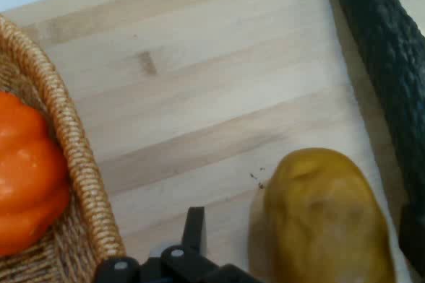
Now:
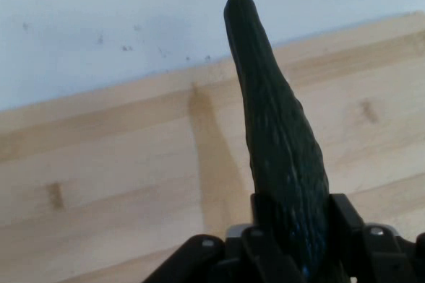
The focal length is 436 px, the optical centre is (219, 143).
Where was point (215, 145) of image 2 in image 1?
[308, 4]
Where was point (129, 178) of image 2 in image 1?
[220, 42]
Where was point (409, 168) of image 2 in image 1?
out of view
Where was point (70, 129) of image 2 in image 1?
[152, 0]
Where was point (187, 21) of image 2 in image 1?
out of view
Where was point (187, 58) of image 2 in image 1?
out of view
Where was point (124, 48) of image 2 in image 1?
out of view
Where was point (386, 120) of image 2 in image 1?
out of view
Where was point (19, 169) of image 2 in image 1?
[106, 40]
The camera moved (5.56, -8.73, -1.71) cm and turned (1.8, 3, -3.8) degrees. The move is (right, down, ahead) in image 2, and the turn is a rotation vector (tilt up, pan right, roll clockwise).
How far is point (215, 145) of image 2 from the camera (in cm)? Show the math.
In image 1: (308, 4)
Lens distortion: small
Corrected for the turn = (308, 4) rotated by (-1.8, -3, 3.8) degrees = (292, 26)
Parallax in y = 26 - 145 = -119 px
Pixels from centre = 26 - 143 = -117 px
Depth = (focal length * move down - pixels from centre * move ahead) / parallax = (436 * (-8.73) - (-117) * (-1.71)) / (-119) = (-3806.28 - 200.07) / (-119) = -4006.35 / (-119) = 33.7 cm
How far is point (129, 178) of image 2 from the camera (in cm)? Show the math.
In image 1: (220, 42)
Lens distortion: small
Corrected for the turn = (220, 42) rotated by (-1.8, -3, 3.8) degrees = (203, 56)
Parallax in y = 56 - 178 = -122 px
Pixels from centre = 56 - 143 = -87 px
Depth = (focal length * move down - pixels from centre * move ahead) / parallax = (436 * (-8.73) - (-87) * (-1.71)) / (-122) = (-3806.28 - 148.77) / (-122) = -3955.05 / (-122) = 32.4 cm
